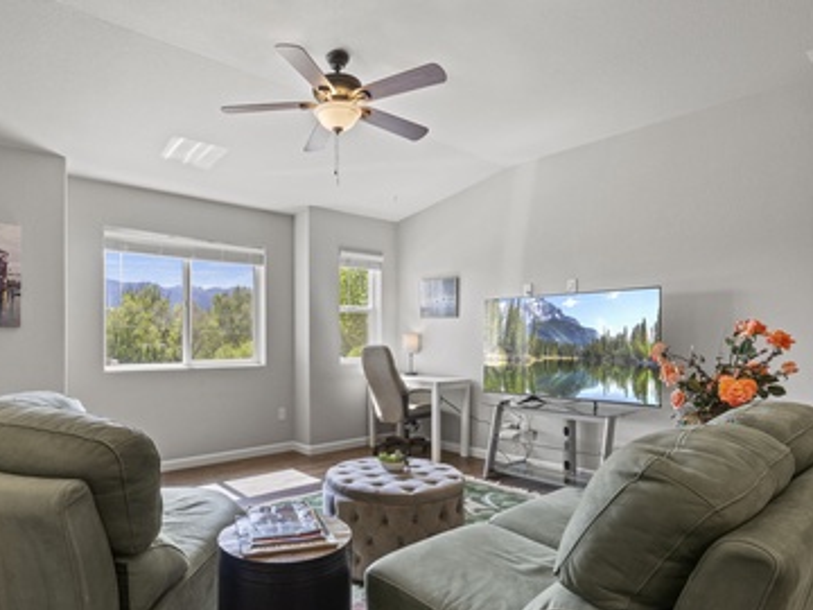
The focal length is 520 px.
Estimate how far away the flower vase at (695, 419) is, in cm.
226.6
